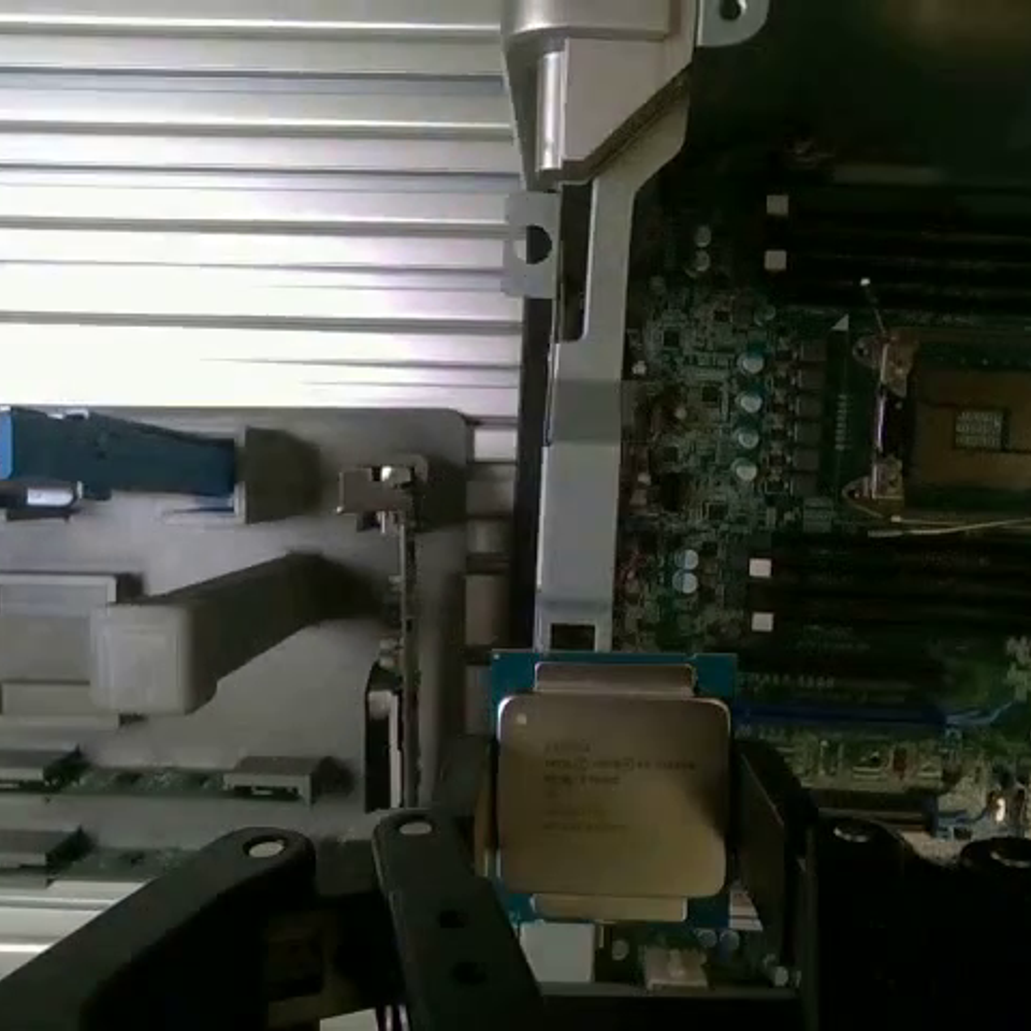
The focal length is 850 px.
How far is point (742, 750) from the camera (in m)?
0.136
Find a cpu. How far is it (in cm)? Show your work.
Pixel: (613, 802)
Endpoints: (604, 920), (612, 656)
Size in pixels = sqrt((612 - 604)^2 + (920 - 656)^2) = 264 px
Real size ≈ 4.3 cm
Distance = focal length * real size / size in pixels = 850 * 4.3 / 264 = 13.8 cm
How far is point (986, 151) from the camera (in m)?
0.299
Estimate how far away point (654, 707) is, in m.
0.139
